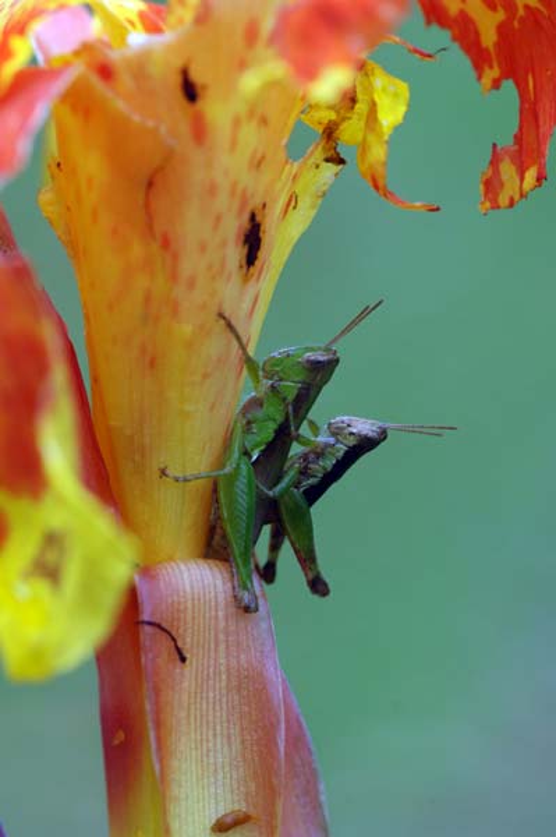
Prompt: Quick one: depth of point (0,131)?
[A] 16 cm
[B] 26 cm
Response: A

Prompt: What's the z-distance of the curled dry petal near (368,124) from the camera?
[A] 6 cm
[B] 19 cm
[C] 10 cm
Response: B

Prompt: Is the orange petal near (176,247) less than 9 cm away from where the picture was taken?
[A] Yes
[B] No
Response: B

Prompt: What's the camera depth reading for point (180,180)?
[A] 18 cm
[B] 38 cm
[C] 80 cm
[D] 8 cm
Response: A

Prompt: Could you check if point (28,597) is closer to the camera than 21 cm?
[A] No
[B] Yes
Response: B

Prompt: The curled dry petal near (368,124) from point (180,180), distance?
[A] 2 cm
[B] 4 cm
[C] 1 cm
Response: A

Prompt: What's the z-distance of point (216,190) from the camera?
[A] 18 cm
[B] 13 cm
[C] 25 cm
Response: A

